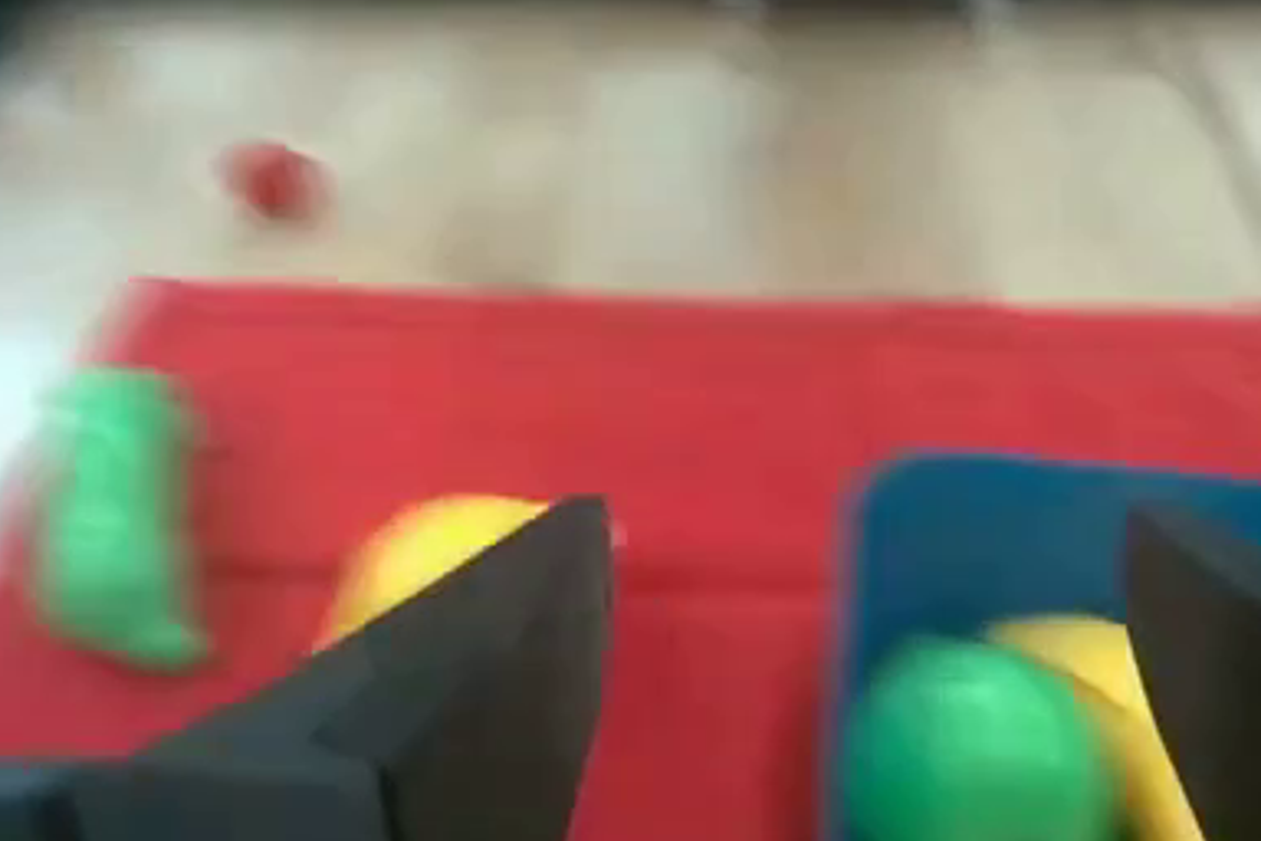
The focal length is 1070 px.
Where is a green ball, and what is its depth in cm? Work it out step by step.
Location: (980, 780)
Opposite edges: (845, 776), (1114, 776)
Span in pixels = 1114 − 845 = 269 px
Real span ≈ 5.0 cm
Depth = focal length × real span ÷ span in pixels = 1070 × 5.0 ÷ 269 = 19.9 cm
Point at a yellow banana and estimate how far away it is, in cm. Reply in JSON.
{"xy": [1075, 645], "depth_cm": 21.9}
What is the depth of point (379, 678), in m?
0.07
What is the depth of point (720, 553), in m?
0.27
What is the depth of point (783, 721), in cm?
24.2
